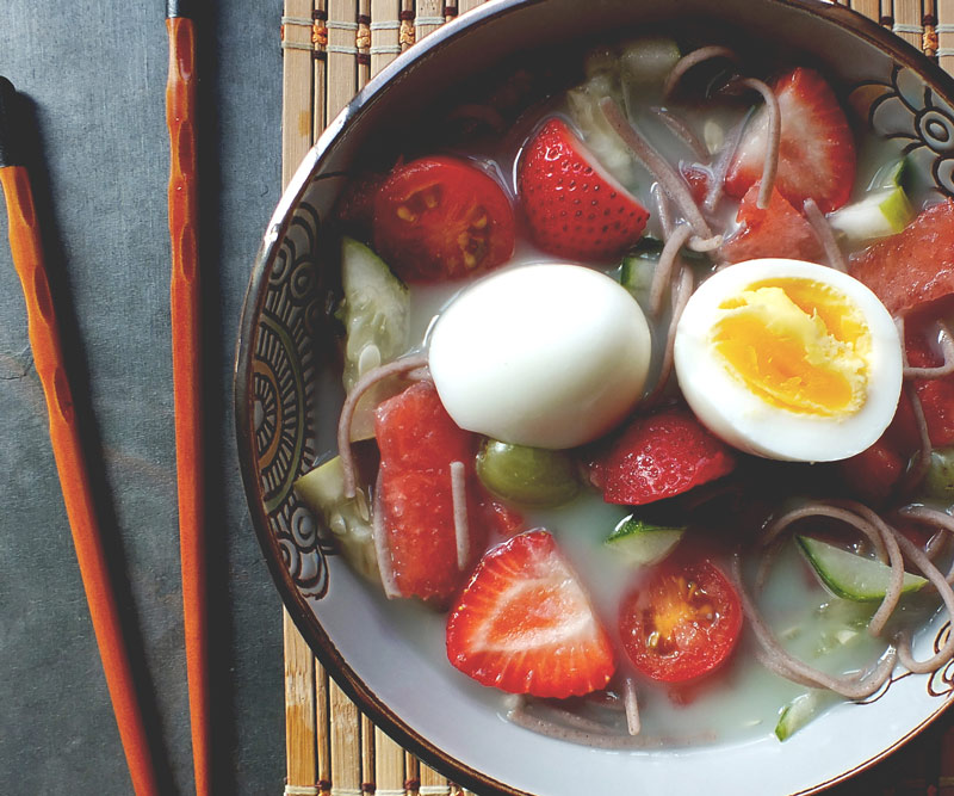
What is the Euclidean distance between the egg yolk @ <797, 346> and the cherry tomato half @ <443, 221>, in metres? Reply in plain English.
Straight-line distance, the egg yolk @ <797, 346> to the cherry tomato half @ <443, 221>: 0.087 m.
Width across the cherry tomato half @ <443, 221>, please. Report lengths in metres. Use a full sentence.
The real-world width of the cherry tomato half @ <443, 221> is close to 0.029 m.
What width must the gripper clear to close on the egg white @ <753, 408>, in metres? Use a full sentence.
The true width of the egg white @ <753, 408> is 0.045 m.
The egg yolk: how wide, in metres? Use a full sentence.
The width of the egg yolk is 0.030 m.
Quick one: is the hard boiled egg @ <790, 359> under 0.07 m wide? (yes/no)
yes
